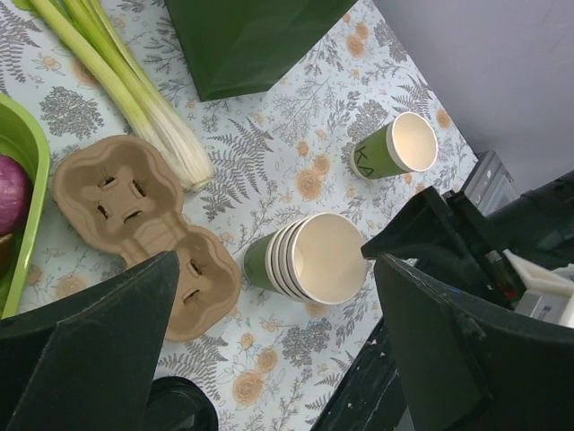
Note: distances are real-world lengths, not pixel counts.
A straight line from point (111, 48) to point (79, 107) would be 7.5 cm long.
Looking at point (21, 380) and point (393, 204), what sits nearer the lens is point (21, 380).
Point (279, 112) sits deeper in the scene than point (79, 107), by 12.6 cm.
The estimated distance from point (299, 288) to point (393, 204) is 34.2 cm.
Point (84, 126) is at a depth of 39.6 cm.
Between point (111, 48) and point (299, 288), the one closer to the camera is point (299, 288).
